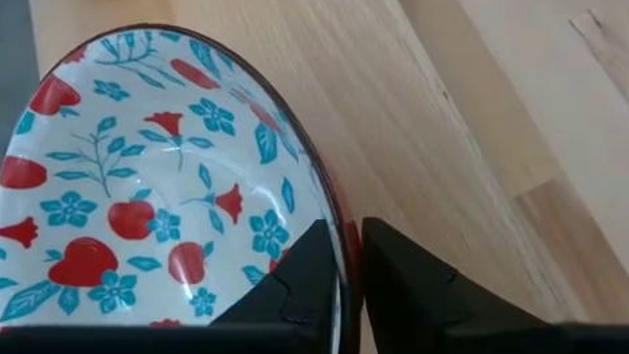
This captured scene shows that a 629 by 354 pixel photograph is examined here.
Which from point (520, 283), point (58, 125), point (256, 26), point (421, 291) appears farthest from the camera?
point (256, 26)

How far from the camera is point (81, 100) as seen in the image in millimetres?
136

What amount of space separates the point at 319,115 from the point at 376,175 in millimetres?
31

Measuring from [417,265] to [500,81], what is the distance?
0.727 ft

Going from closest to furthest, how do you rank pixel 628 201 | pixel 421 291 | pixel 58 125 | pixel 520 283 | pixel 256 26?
pixel 421 291 → pixel 520 283 → pixel 58 125 → pixel 256 26 → pixel 628 201

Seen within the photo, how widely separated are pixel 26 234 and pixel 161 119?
0.060 meters

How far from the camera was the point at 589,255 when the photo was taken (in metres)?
0.231

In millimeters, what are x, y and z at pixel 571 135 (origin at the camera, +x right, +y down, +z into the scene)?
(144, -23, 242)

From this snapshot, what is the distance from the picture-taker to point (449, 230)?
0.412ft

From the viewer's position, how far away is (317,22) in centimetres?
15.8

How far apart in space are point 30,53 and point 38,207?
8.198 ft

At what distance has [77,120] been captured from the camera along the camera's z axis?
14.0 centimetres

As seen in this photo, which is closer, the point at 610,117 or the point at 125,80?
the point at 125,80

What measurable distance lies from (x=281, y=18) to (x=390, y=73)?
0.053 meters

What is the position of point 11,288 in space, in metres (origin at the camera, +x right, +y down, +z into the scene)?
(-0.099, 0.037, 0.142)

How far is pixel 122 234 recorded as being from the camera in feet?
0.505

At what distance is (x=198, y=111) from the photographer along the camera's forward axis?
135 millimetres

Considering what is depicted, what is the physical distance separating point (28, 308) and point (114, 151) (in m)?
0.059

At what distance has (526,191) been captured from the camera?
0.250 m

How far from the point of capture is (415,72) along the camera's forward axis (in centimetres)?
13.7

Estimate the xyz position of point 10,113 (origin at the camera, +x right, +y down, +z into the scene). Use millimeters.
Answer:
(-1549, -322, 2175)

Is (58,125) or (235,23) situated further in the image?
(235,23)

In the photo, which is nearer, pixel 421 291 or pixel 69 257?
pixel 421 291
